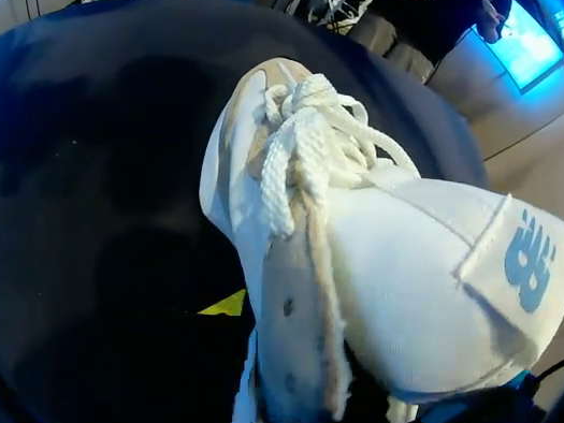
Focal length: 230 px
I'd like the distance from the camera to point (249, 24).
The distance from the camera to point (249, 24) is 231 millimeters.

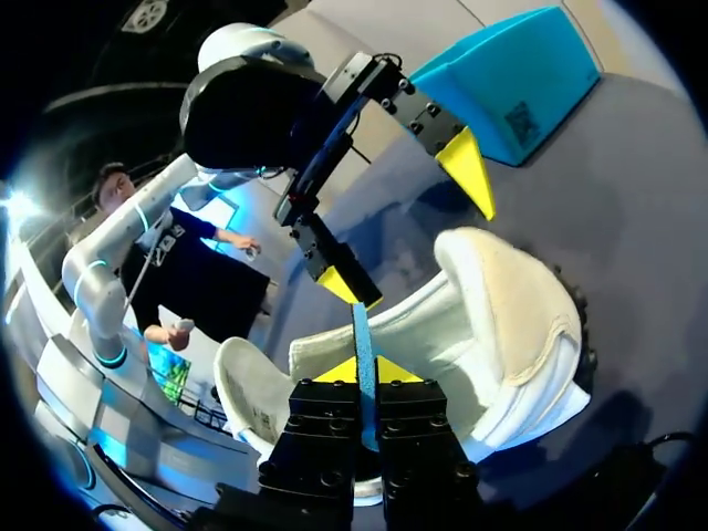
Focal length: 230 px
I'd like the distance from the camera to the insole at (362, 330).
The distance from the camera to the insole at (362, 330) is 112 millimeters.

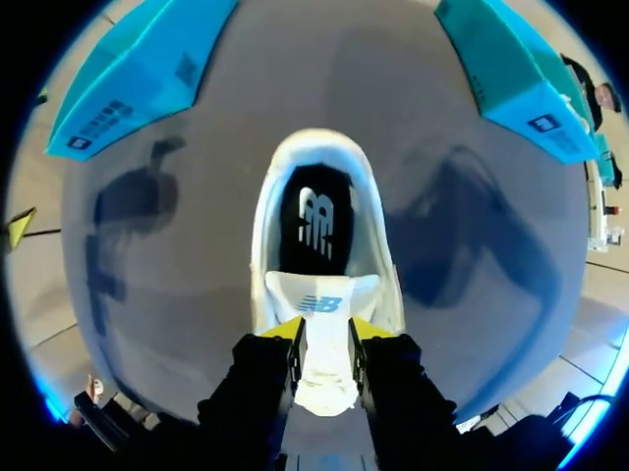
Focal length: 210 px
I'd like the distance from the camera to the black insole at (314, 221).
The distance from the camera to the black insole at (314, 221) is 171 millimeters.

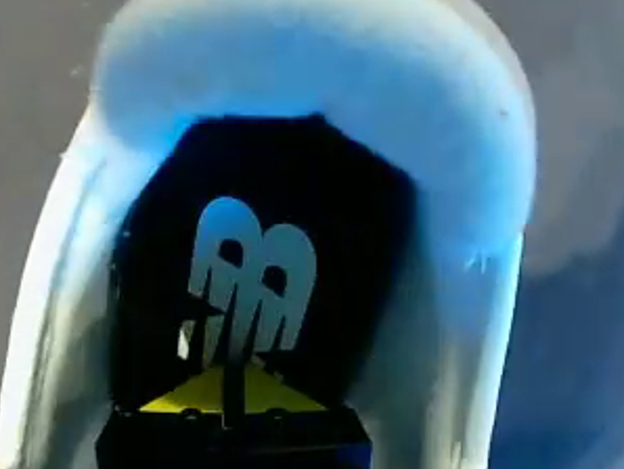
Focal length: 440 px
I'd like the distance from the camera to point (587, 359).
The distance from the camera to point (587, 359) is 166 millimeters.

